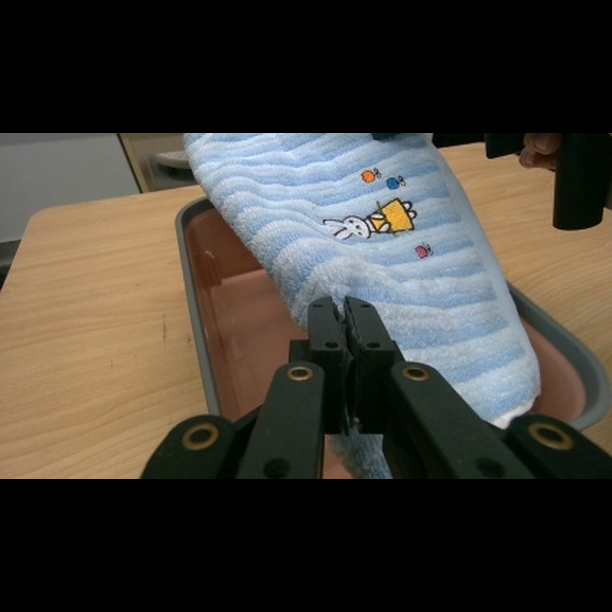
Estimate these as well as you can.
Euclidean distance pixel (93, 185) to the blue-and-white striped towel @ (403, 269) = 140.1 centimetres.
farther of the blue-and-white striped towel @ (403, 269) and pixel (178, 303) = Pixel (178, 303).
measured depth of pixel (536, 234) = 39.8 centimetres.
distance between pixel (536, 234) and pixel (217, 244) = 39.5 centimetres.
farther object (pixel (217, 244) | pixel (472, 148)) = Pixel (472, 148).
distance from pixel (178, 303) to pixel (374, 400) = 26.7 centimetres.
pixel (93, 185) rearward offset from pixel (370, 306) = 108.0 centimetres.
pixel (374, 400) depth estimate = 8.1 centimetres.
